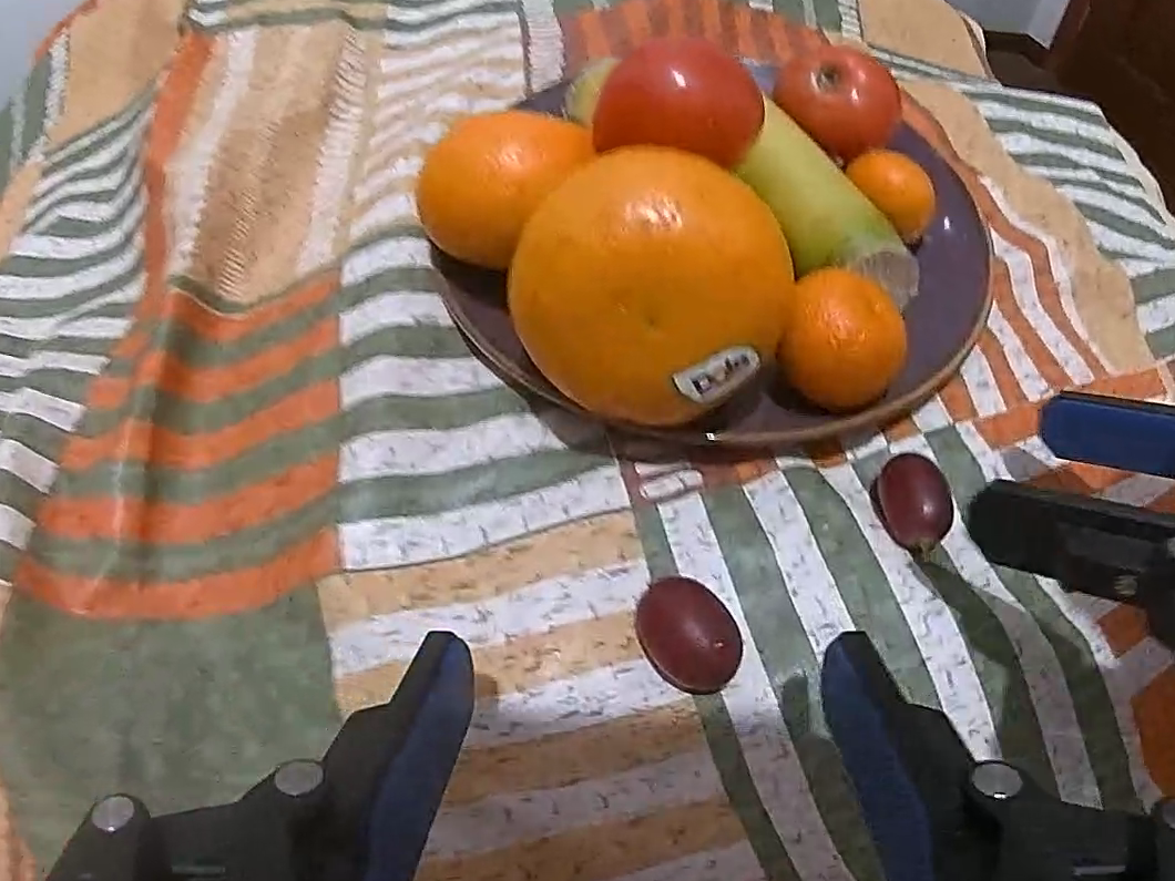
**Question:** If the picture were flipped upside down, would the large orange at (647, 285) be above the dark red grape at (688, 633)?
1: no 2: yes
**Answer:** 1: no

**Question:** If this photo were rotated 180 degrees, which would then sit nearer the top edge, the dark red grape at (688, 633) or the large orange at (647, 285)?
1: the large orange 2: the dark red grape
**Answer:** 2: the dark red grape

**Question:** Is pulling the dark red grape at (688, 633) to the left in the photo a way to move it away from the smaller orange at (497, 188)?
1: no 2: yes
**Answer:** 1: no

**Question:** Of the smaller orange at (497, 188) or the dark red grape at (688, 633), which would a left-moving sweep hit last?
1: the smaller orange 2: the dark red grape
**Answer:** 1: the smaller orange

